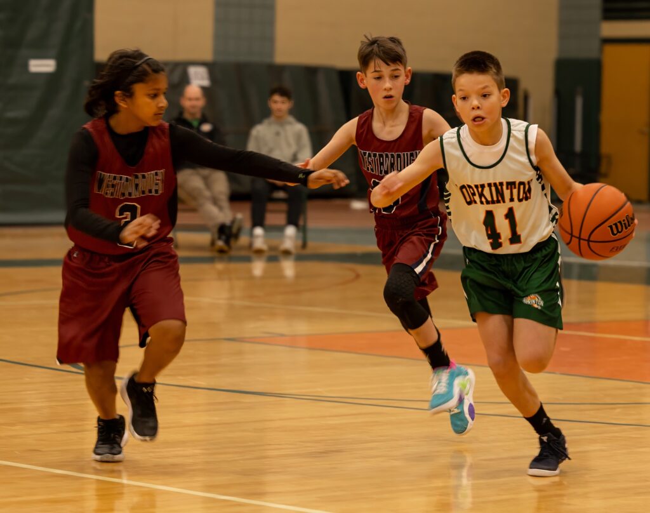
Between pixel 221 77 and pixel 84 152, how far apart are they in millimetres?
22209

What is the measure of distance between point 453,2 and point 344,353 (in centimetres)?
2271

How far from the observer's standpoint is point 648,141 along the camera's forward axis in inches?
1377

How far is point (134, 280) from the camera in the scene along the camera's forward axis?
23.8 feet

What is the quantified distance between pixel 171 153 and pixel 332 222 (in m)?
19.1

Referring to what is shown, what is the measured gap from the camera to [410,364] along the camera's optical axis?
1079 cm

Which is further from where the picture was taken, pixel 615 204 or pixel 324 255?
pixel 324 255

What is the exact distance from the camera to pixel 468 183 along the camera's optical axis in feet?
24.0

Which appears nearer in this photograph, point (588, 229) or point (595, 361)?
point (588, 229)

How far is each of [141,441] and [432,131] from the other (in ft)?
6.95

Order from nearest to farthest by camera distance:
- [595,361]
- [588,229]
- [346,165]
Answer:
[588,229] → [595,361] → [346,165]

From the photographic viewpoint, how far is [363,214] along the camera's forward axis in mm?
28930

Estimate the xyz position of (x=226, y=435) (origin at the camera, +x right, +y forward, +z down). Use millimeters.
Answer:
(-377, 7993, 682)

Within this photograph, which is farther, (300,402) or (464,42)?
(464,42)

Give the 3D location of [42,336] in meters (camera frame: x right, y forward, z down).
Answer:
(-1.62, 12.01, 0.46)

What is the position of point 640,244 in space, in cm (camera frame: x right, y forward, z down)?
(348, 2312, -13)

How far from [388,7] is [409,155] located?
78.5 feet

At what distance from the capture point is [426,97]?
31.7 m

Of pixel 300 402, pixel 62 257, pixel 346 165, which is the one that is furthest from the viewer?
pixel 346 165

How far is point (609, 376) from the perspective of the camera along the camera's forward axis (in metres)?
10.2

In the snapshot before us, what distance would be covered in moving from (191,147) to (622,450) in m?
1.92

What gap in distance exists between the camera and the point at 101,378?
7.35m

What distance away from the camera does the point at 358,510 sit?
20.6ft
